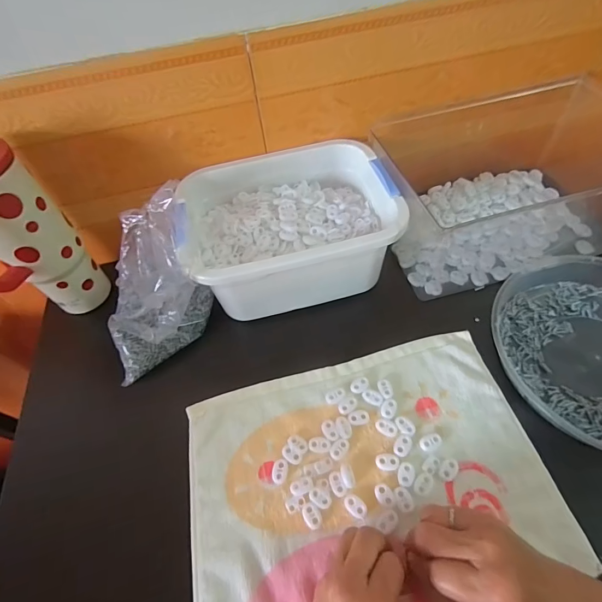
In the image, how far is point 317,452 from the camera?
0.361 meters

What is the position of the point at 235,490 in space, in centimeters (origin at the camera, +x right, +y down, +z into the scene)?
(-6.4, 18.4, 34.9)

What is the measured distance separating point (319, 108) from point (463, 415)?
15.43 inches

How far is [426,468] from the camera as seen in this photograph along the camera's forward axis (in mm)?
344

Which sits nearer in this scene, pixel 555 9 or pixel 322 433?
pixel 322 433

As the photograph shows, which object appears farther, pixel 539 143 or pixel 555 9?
pixel 539 143

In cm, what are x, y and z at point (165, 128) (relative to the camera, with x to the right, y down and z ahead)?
(-16.1, -20.5, 42.5)

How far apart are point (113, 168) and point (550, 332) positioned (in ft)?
1.850

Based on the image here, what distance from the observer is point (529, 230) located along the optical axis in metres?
0.495

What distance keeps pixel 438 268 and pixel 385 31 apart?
11.12 inches

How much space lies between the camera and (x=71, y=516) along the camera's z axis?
15.83 inches

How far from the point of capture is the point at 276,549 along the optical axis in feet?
1.046

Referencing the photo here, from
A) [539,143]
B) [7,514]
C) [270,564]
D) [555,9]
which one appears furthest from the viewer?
[539,143]

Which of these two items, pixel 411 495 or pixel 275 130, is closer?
pixel 411 495

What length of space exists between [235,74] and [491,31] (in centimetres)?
30.4

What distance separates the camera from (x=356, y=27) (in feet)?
1.260

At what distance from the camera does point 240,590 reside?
0.999 ft

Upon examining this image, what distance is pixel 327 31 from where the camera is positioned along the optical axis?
0.381 m

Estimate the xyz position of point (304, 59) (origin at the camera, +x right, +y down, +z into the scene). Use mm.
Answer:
(3, -267, 396)

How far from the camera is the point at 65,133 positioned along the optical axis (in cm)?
40.2

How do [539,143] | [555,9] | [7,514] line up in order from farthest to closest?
1. [539,143]
2. [555,9]
3. [7,514]

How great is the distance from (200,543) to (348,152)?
0.461 meters

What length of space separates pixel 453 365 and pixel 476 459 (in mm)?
98
